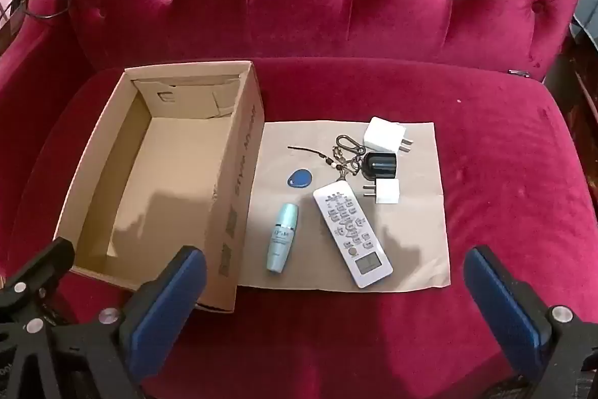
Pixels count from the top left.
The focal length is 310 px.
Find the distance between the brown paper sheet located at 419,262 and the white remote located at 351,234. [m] 0.094 m
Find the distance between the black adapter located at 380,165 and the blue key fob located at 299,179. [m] 0.111 m
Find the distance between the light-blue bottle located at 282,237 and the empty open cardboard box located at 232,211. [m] 0.069 m
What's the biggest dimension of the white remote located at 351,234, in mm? 134 mm
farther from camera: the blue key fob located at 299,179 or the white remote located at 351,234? the blue key fob
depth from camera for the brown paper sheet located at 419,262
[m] 0.364 m
